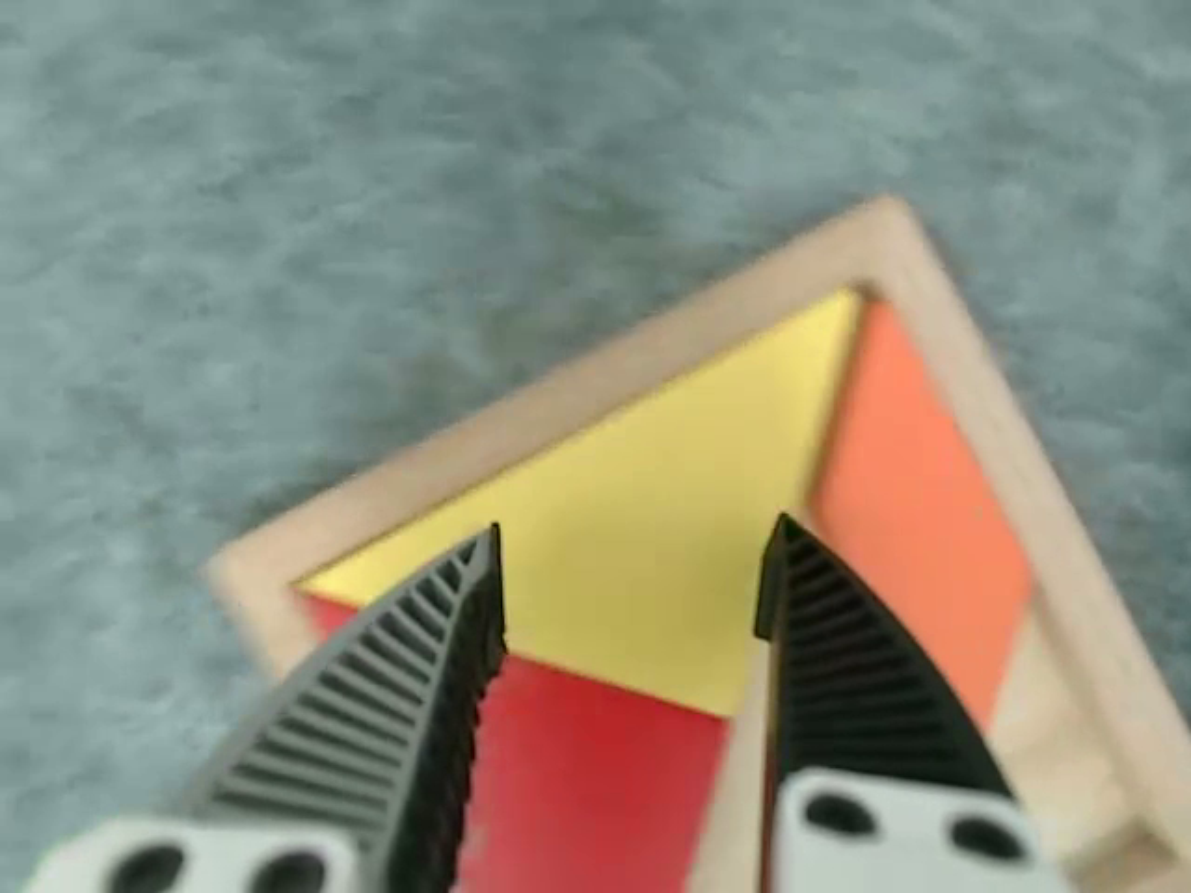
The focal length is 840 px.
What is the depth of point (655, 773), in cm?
13.5
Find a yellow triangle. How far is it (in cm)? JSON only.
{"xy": [635, 525], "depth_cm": 13.2}
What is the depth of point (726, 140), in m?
0.139
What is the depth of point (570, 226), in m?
0.139
